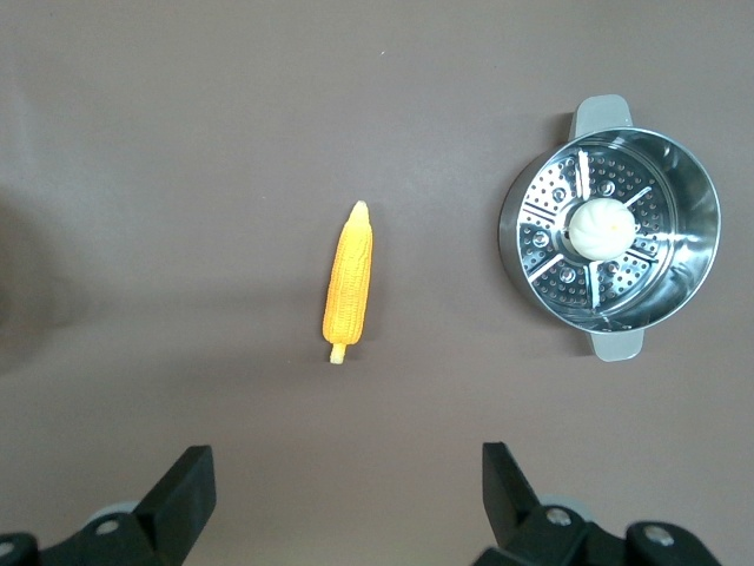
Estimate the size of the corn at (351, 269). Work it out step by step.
Physical size ≈ 21.0 cm
Opposite edges: (336, 364), (363, 202)
Size in the image = sqrt((363 - 336)^2 + (364 - 202)^2) = 164 px
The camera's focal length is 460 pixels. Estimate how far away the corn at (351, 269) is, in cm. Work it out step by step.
Distance = focal length * physical size / size in the image = 460 * 21.0 / 164 = 58.9 cm
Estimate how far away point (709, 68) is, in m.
0.568
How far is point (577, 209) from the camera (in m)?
0.575
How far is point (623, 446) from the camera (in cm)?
63.9
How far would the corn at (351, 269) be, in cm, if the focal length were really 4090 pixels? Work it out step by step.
Distance = focal length * physical size / size in the image = 4090 * 21.0 / 164 = 523.7 cm
